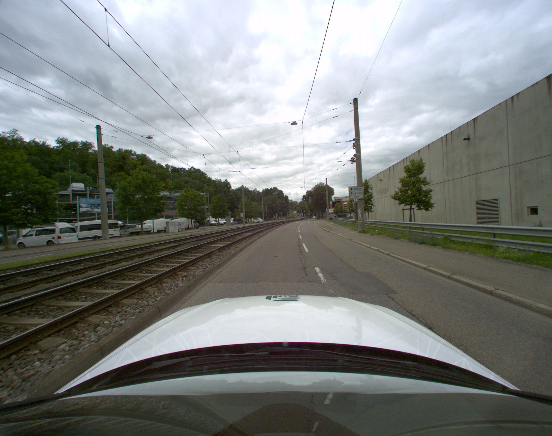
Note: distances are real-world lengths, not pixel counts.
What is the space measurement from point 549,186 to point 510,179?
1956 millimetres

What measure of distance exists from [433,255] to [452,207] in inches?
481

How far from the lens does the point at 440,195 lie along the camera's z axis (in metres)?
17.4

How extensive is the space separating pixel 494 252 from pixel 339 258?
4779mm

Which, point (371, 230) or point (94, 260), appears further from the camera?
point (371, 230)

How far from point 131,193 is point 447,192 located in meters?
33.3

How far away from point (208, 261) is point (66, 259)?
619 centimetres

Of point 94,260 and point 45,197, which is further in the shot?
point 45,197

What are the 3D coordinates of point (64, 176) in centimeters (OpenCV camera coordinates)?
(-8185, -1515, 7850)

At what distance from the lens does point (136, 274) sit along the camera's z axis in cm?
599

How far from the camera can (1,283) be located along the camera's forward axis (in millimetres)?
5632

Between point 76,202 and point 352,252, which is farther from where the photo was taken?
point 76,202

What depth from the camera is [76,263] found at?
7771 millimetres

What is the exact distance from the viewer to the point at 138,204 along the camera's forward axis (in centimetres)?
2548

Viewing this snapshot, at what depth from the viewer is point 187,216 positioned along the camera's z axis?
37861mm

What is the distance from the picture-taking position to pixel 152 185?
26926 mm

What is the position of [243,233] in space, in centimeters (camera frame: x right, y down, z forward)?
(-350, 163, 1995)

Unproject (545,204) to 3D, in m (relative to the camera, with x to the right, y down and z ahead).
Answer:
(12.77, -0.61, 9.92)

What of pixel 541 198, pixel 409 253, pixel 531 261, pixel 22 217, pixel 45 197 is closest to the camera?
pixel 531 261

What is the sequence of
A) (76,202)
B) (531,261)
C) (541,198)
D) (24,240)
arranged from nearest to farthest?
(531,261)
(541,198)
(24,240)
(76,202)

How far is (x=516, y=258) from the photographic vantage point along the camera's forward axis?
19.1ft

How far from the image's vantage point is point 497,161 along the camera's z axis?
12246 millimetres

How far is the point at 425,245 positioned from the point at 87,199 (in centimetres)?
5783
